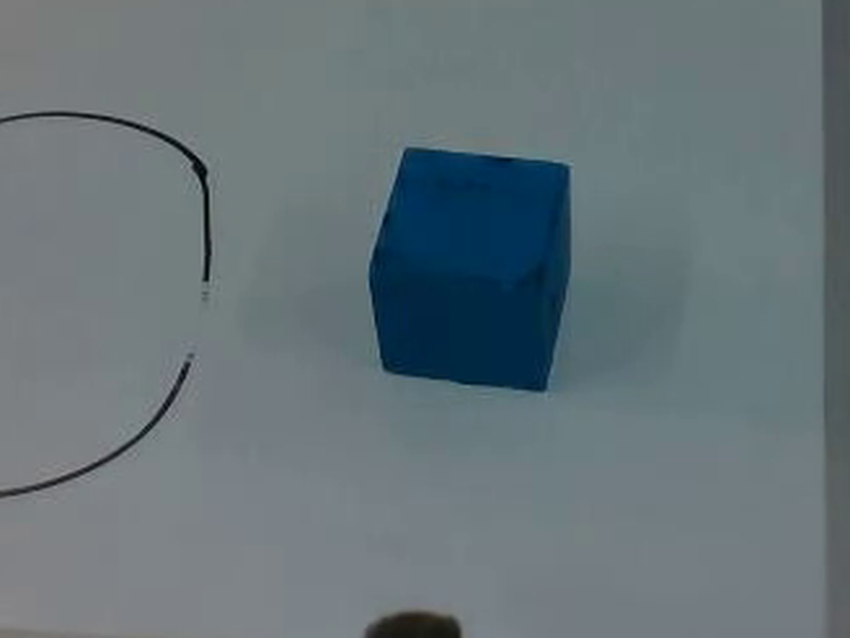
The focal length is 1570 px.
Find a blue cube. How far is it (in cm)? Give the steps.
Position in the image: (471, 272)
Edge pixels: (457, 380), (483, 154)
Span in the image = √((483 − 457)² + (380 − 154)²) = 227 px
Physical span ≈ 6.7 cm
Depth = focal length × physical span ÷ span in the image = 1570 × 6.7 ÷ 227 = 46.3 cm
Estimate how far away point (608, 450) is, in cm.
44.9
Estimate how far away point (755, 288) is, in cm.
48.5
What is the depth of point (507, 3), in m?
0.58
